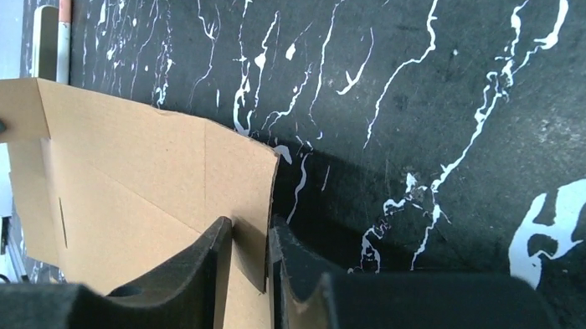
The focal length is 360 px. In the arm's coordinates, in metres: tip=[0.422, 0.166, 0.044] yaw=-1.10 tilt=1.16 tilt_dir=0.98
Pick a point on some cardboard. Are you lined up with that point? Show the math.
Cardboard: pixel (129, 170)
Spot straight below the gripper: (254, 222)
Error right in the image ≈ -0.120 m
Error up in the image ≈ 0.029 m
Image right, in the arm's axes = (cos(yaw), sin(yaw)) = (cos(-1.10), sin(-1.10)) = (0.454, -0.891)
Image up, in the arm's axes = (-sin(yaw), cos(yaw)) = (0.891, 0.454)
Move = error right × image right + error up × image up = -0.120 × (0.454, -0.891) + 0.029 × (0.891, 0.454) = (-0.029, 0.120) m
Target = tip + move = (0.422, 0.166) + (-0.029, 0.120) = (0.393, 0.286) m
Distance to move = √((-0.029)² + 0.120²) = 0.123 m
Lined up (within 0.02 m)? 0.123 ≥ 0.02, so no
